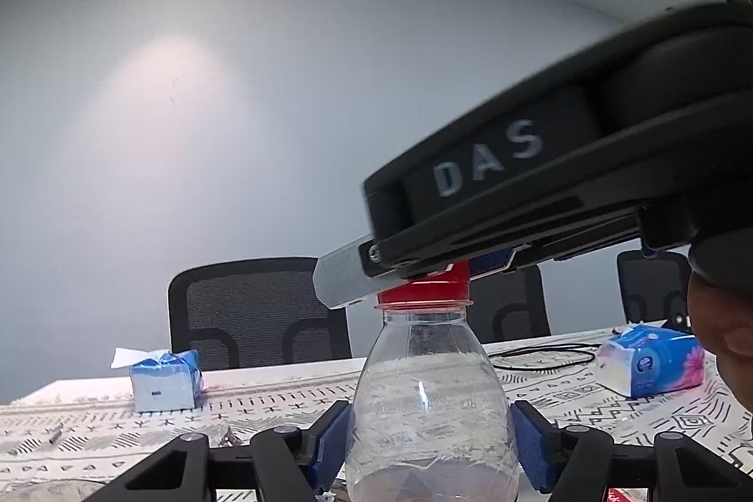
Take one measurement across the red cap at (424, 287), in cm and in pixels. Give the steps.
Physical size ≈ 2.5 cm
Endpoints: (388, 289), (469, 286)
Size in the image = √((469 - 388)² + (289 - 286)²) = 81 px
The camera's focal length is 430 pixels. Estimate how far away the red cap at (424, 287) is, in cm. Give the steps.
Distance = focal length · physical size / size in the image = 430 · 2.5 / 81 = 13.3 cm
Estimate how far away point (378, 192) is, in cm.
8.3
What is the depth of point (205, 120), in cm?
156.2
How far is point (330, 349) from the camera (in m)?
1.055
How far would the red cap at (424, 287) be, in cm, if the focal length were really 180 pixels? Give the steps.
Distance = focal length · physical size / size in the image = 180 · 2.5 / 81 = 5.6 cm
